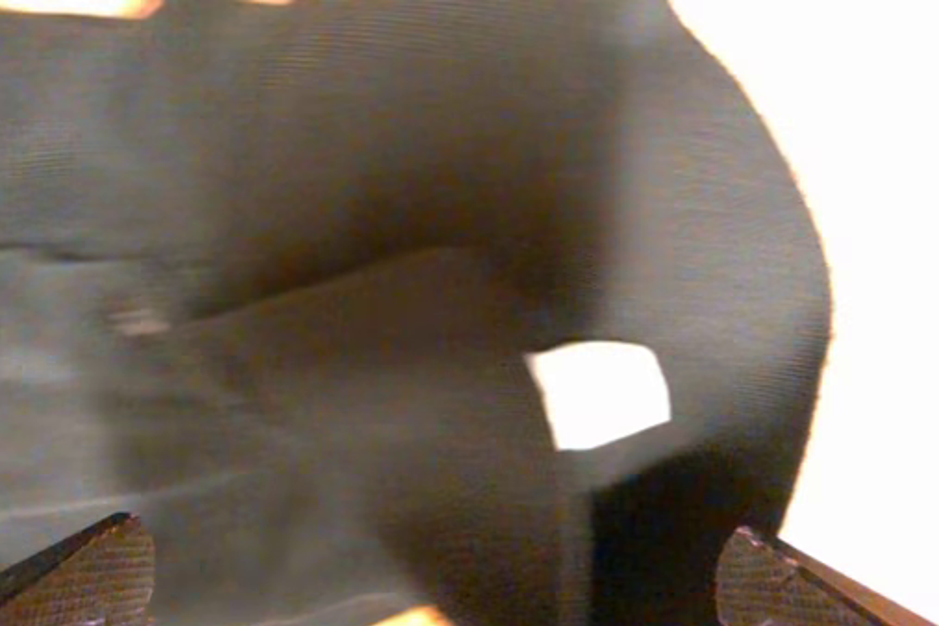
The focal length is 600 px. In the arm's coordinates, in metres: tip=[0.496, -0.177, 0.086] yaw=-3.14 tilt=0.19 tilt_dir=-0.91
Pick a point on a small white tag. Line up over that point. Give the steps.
Small white tag: at (599, 378)
Where the gripper would land: (467, 378)
Offset right in the image ~ 0.036 m
Offset up in the image ~ 0.000 m
Image right, in the arm's axes = (cos(yaw), sin(yaw)) = (cos(-3.14), sin(-3.14)) = (-1.000, -0.002)
Image up, in the arm's axes = (-sin(yaw), cos(yaw)) = (0.002, -1.000)
Move = offset right * image right + offset up * image up = 0.036 * (-1.000, -0.002) + 0.000 * (0.002, -1.000) = (-0.036, 0.000) m
New position = tip + move = (0.496, -0.177) + (-0.036, 0.000) = (0.460, -0.177) m
Distance to move = sqrt((-0.036)**2 + 0.000**2) = 0.036 m
Lined up already (within 0.02 m)? 0.036 >= 0.02, so no
